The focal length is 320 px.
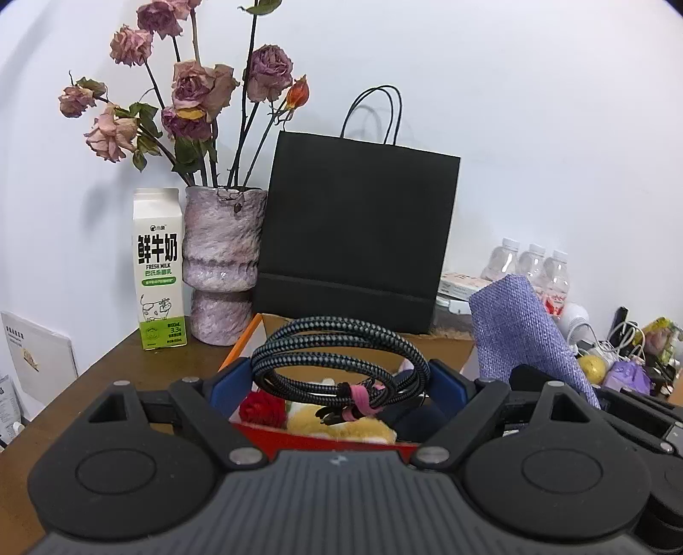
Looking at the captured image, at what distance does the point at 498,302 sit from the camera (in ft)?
0.60

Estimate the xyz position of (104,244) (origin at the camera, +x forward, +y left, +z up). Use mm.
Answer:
(535, 495, 84)

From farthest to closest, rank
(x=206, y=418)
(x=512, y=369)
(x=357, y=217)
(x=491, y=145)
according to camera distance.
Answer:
(x=491, y=145) → (x=357, y=217) → (x=512, y=369) → (x=206, y=418)

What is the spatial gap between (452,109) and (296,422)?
20.64 inches

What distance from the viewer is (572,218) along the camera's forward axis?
50.6cm

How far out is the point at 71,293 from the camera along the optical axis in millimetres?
566

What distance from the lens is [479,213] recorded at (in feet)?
1.69

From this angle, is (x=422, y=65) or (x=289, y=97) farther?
(x=422, y=65)

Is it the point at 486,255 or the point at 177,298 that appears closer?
the point at 177,298

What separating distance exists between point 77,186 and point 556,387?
81.0cm

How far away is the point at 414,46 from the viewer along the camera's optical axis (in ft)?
1.42

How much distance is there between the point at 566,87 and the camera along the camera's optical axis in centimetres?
42.9

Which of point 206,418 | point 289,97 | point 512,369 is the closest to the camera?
point 206,418

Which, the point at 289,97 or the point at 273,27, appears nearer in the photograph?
the point at 289,97

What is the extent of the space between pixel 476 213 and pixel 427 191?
0.571 ft

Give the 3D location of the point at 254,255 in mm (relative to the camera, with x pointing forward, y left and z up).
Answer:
(444, 122, 41)

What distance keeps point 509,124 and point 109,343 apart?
3.160ft

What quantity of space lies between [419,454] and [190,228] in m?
0.43

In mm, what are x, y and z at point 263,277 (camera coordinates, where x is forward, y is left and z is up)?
(434, 105, 9)

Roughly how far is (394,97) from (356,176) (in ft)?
0.65

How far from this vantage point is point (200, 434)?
0.215ft

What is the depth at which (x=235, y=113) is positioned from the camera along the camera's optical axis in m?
0.47

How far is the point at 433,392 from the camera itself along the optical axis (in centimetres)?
13.0
